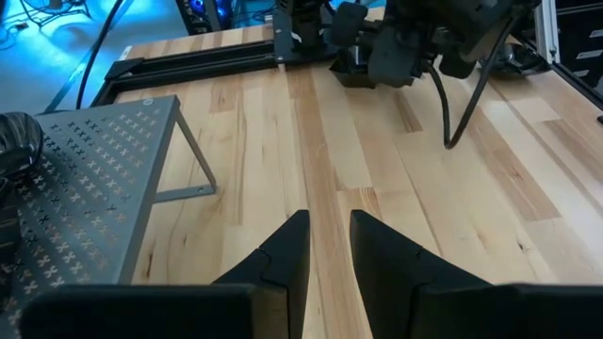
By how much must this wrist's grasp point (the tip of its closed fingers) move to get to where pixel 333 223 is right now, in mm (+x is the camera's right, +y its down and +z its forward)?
(22, 37, 223)

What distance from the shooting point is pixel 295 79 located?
522mm

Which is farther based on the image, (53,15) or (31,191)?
(53,15)

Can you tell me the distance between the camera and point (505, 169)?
35.3 cm

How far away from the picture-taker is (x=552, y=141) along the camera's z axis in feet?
1.219

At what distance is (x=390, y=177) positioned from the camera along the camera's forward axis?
1.195 feet

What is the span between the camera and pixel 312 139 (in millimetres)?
421

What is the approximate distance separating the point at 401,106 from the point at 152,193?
14.05 inches

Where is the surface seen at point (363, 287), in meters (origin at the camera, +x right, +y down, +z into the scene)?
(0.018, 0.034, 0.090)

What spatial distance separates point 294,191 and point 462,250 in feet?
0.617

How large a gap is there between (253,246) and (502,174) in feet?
0.961

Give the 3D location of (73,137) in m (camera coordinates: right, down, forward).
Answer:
(-0.197, -0.030, 0.259)

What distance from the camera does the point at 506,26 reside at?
0.898 ft

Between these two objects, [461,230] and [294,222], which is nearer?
[294,222]

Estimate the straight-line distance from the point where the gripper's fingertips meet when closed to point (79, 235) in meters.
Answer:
0.176

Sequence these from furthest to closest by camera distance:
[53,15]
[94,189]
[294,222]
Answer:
[53,15]
[94,189]
[294,222]

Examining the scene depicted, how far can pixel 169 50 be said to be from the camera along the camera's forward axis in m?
0.639

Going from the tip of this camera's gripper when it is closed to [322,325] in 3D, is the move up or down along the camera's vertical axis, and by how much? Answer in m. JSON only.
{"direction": "down", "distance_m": 0.116}

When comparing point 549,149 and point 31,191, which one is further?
point 549,149

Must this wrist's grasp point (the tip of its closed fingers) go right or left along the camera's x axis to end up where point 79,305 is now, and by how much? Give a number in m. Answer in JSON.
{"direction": "left", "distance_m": 0.036}

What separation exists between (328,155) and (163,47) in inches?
19.03

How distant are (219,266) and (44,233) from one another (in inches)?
6.07

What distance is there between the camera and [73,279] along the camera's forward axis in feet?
0.569

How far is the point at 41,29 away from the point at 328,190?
14.115 ft

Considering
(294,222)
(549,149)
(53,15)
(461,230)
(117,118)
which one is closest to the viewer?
(294,222)

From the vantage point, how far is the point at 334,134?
423 millimetres

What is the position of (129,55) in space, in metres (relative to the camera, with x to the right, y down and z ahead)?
(-0.373, -0.252, 0.649)
